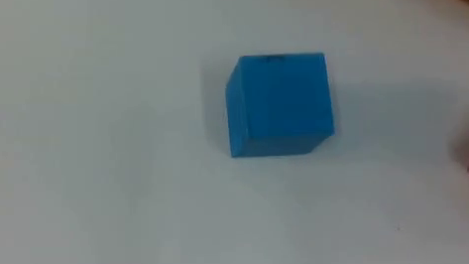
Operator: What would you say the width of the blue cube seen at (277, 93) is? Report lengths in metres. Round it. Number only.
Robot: 0.06
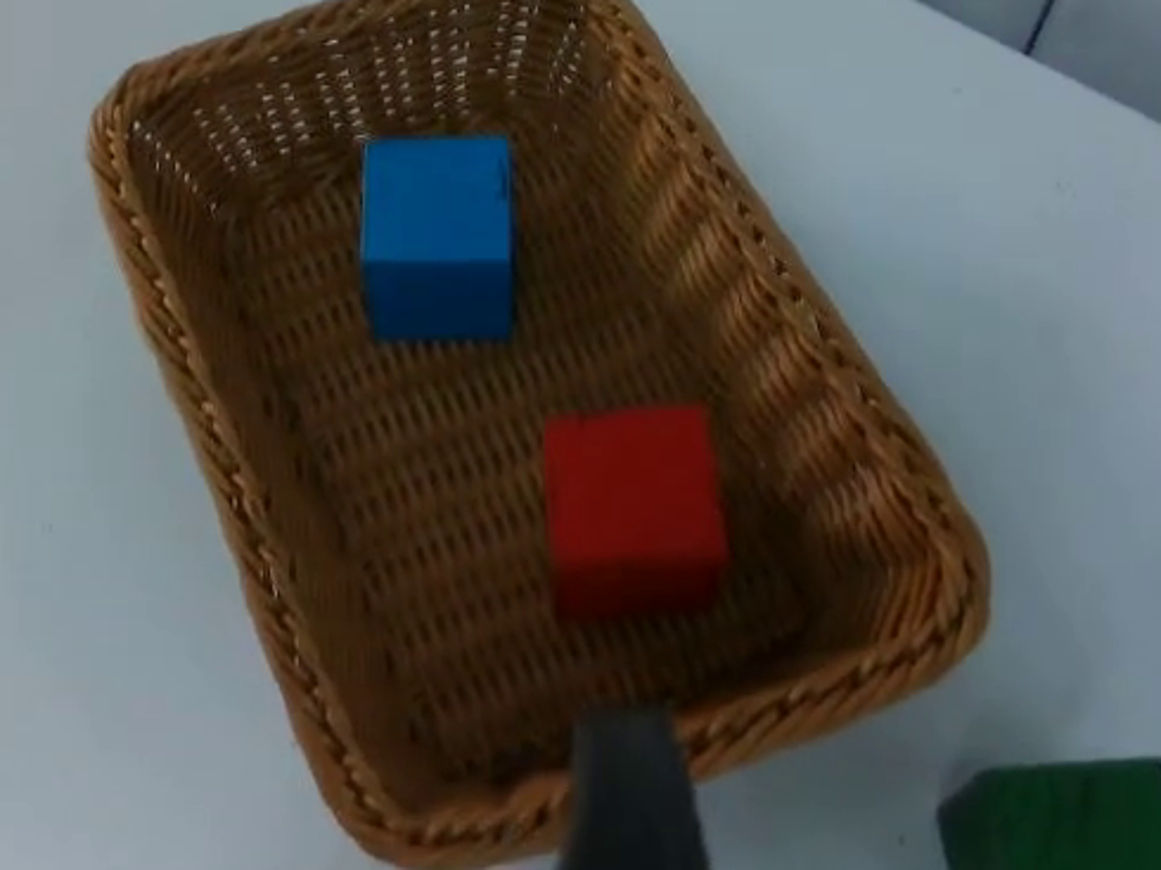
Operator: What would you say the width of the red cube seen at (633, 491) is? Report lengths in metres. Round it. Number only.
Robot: 0.05
